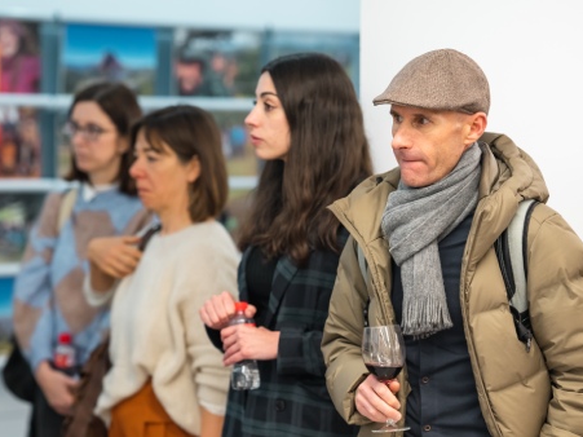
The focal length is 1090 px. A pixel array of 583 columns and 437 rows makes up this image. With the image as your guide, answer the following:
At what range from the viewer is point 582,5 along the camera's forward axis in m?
2.49

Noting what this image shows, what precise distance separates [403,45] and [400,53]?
26 mm

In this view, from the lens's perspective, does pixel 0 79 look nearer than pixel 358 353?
No

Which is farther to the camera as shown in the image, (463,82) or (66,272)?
(66,272)

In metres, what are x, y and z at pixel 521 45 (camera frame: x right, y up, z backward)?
(0.55, 0.41, -2.62)

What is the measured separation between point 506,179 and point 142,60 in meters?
3.73

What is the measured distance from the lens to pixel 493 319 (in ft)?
6.89

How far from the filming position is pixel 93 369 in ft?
12.1

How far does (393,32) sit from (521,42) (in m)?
0.50

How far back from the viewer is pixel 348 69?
19.2 feet

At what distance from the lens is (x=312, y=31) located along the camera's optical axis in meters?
5.83

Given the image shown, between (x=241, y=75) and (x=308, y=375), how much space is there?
128 inches

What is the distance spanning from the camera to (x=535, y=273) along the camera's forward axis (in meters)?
2.09

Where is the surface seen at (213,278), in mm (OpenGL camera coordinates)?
(-241, -187, -3381)

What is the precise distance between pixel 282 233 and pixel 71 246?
1.51 meters

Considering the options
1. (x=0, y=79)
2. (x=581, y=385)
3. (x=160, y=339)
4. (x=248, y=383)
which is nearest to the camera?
(x=581, y=385)

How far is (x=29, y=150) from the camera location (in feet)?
18.3

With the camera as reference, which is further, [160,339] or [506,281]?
[160,339]

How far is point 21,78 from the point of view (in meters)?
5.51

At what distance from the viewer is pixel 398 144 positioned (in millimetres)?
2190

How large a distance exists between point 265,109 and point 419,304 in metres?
0.93

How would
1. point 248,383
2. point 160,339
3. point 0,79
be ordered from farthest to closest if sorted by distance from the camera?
point 0,79 > point 160,339 > point 248,383

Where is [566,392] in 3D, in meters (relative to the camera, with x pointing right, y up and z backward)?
(0.52, -0.33, -2.08)
